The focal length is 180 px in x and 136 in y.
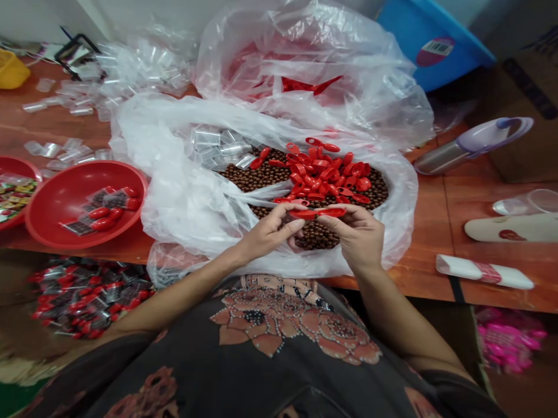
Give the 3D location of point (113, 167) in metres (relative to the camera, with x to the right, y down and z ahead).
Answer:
(-0.370, -0.122, 0.376)

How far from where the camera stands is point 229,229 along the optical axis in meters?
0.366

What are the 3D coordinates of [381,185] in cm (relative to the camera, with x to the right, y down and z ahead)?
(23.1, -7.2, 43.8)

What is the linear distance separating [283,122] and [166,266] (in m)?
0.475

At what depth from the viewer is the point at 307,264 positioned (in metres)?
0.342

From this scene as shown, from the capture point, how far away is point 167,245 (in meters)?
0.388

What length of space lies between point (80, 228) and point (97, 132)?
0.384 m

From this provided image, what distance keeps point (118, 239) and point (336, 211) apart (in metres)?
0.509

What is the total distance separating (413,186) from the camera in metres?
0.377

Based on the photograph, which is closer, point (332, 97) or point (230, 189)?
point (230, 189)

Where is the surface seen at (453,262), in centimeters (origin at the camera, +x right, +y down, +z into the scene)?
(35.6, 14.4, 40.8)

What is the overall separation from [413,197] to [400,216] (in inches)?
2.13

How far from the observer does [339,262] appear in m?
0.336

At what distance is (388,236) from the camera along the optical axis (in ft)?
1.244

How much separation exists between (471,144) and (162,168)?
568 mm

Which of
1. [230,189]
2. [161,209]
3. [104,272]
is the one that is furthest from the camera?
[104,272]

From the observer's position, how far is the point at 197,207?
13.22 inches

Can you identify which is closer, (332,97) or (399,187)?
(399,187)

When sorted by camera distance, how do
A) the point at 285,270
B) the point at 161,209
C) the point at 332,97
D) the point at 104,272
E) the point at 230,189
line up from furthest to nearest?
the point at 104,272
the point at 332,97
the point at 230,189
the point at 285,270
the point at 161,209

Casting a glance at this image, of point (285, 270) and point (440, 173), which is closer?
point (285, 270)

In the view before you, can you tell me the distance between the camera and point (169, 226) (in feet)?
0.955

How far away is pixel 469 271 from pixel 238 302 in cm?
46.3

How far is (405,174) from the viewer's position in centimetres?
38.1
